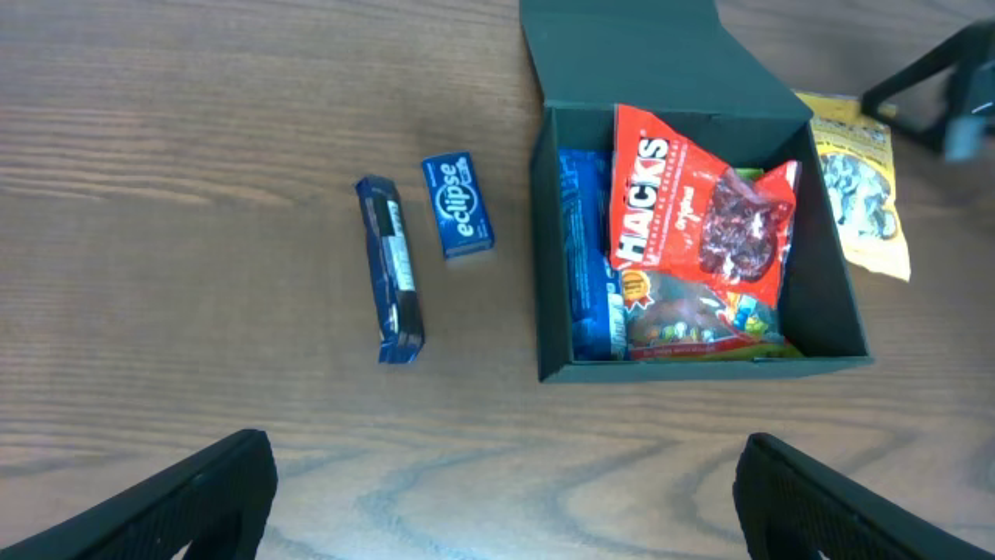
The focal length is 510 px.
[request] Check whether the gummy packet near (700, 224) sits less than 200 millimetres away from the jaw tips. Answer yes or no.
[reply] No.
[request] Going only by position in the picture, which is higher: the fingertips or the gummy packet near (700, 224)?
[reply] The gummy packet near (700, 224).
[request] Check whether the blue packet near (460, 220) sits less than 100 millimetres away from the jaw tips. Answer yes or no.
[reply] No.
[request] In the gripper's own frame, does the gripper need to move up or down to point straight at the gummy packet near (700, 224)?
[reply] Down.
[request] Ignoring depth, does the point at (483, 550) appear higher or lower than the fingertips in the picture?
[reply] Lower.
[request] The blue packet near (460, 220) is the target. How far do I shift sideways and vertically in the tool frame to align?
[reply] 30 millimetres to the left; 53 millimetres down.
